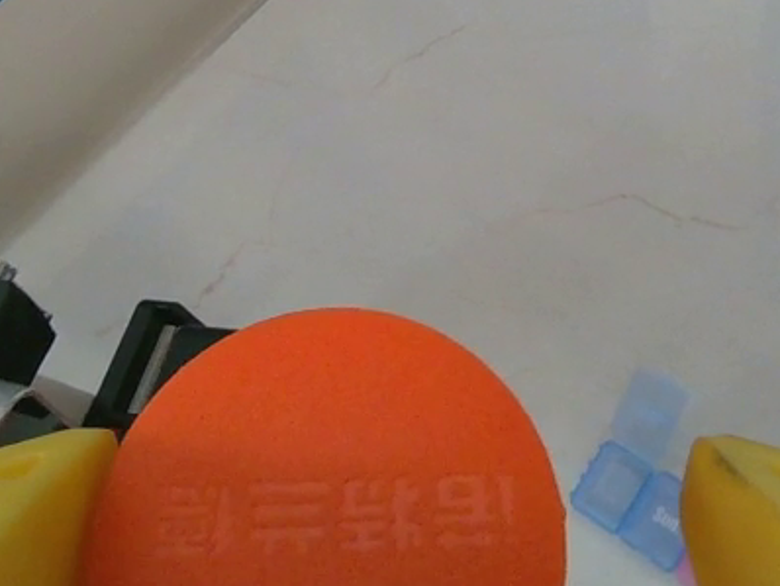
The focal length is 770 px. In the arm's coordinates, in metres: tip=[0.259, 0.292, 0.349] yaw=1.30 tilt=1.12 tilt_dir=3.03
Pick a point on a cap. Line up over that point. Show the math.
Cap: at (322, 500)
Where the gripper would land: (403, 469)
Gap right in the image ≈ -0.006 m
Gap up in the image ≈ -0.006 m
Image right, in the arm's axes = (cos(yaw), sin(yaw)) = (cos(1.30), sin(1.30)) = (0.267, 0.964)
Image up, in the arm's axes = (-sin(yaw), cos(yaw)) = (-0.964, 0.267)
Move = gap right × image right + gap up × image up = -0.006 × (0.267, 0.964) + (-0.006) × (-0.964, 0.267) = (0.004, -0.007) m
Target = tip + move = (0.259, 0.292) + (0.004, -0.007) = (0.263, 0.285) m
Length of the move = √(0.004² + (-0.007)²) = 0.008 m
Lined up before moving (within 0.02 m)? 0.008 < 0.02, so yes
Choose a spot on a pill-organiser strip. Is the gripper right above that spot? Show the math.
Pill-organiser strip: at (628, 479)
Where the gripper would land: (403, 469)
Gap right in the image ≈ 0.017 m
Gap up in the image ≈ 0.082 m
Image right, in the arm's axes = (cos(yaw), sin(yaw)) = (cos(1.30), sin(1.30)) = (0.267, 0.964)
Image up, in the arm's axes = (-sin(yaw), cos(yaw)) = (-0.964, 0.267)
Move = gap right × image right + gap up × image up = 0.017 × (0.267, 0.964) + 0.082 × (-0.964, 0.267) = (-0.075, 0.038) m
Target = tip + move = (0.259, 0.292) + (-0.075, 0.038) = (0.184, 0.330) m
Length of the move = √((-0.075)² + 0.038²) = 0.084 m
Lined up (within 0.02 m)? 0.084 ≥ 0.02, so no
